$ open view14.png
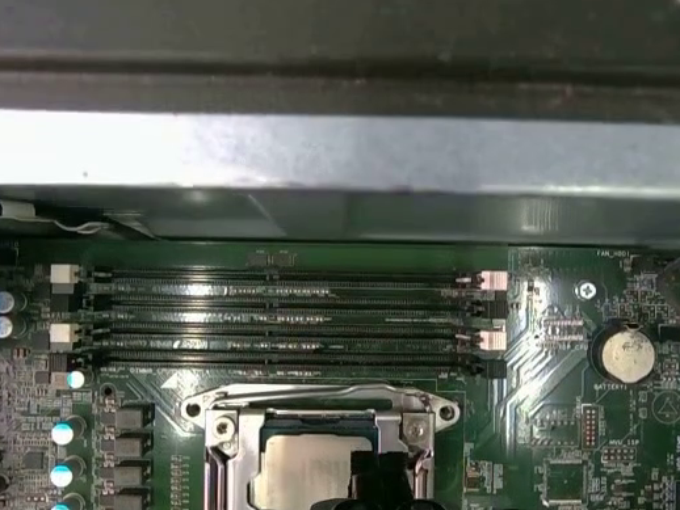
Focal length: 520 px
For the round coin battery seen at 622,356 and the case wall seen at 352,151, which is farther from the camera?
the round coin battery
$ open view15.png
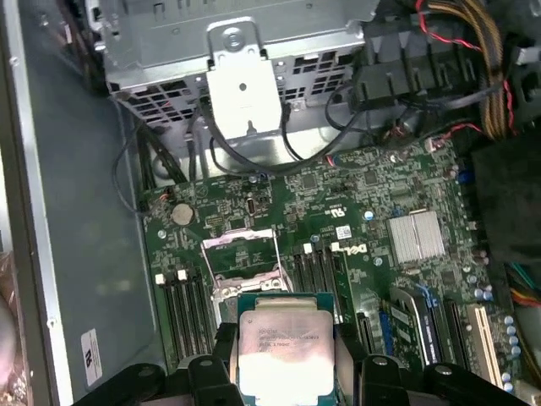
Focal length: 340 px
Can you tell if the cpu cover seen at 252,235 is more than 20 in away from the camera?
no
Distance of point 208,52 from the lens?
9.6 in
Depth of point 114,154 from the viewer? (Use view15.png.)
11.4 in
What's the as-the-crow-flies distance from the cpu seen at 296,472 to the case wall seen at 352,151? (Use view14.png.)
6.4 in
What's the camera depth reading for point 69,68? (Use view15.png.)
9.3 in
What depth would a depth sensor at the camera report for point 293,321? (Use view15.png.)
5.9 in
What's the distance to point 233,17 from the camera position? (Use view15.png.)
9.6 in
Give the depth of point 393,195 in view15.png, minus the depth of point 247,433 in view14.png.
5.2 in
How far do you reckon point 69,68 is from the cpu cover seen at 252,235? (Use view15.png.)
7.6 in
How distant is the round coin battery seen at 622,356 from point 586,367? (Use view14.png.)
0.5 in
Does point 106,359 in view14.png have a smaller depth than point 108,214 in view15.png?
yes
